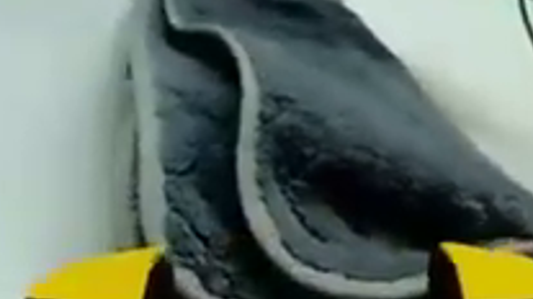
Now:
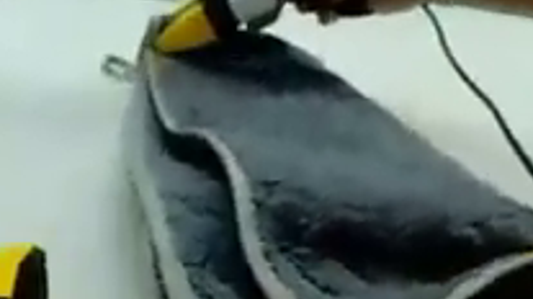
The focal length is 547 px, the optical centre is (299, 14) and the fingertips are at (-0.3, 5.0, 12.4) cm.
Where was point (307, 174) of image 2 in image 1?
[318, 98]
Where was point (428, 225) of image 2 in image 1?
[435, 188]
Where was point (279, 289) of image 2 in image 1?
[264, 222]
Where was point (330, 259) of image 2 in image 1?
[323, 201]
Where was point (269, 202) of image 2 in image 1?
[276, 120]
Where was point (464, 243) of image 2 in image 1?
[469, 216]
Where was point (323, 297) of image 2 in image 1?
[309, 241]
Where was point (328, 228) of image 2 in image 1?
[334, 164]
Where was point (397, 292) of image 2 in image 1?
[387, 253]
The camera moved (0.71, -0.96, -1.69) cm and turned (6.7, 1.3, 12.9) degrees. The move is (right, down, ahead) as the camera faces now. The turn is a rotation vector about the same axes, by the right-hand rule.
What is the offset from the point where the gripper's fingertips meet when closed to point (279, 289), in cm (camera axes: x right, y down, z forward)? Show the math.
Same point in image 1: (264, 222)
Lens distortion: too large to triangulate
Depth ~ 15.2 cm
Right of the camera ~ -0.6 cm
Down from the camera ~ 8.4 cm
From the fingertips = (right, down, depth) - fingertips = (-0.6, 8.4, 15.2) - (-0.3, 5.0, 12.4) = (-0.3, 3.4, 2.8) cm
Between the fingers? no
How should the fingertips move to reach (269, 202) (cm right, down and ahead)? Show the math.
Same point in image 1: (276, 120)
Lens distortion: too large to triangulate
Depth ~ 18.8 cm
Right of the camera ~ -1.1 cm
Down from the camera ~ 6.7 cm
From the fingertips = (right, down, depth) - fingertips = (-1.1, 6.7, 18.8) - (-0.3, 5.0, 12.4) = (-0.8, 1.7, 6.4) cm
Between the fingers? no
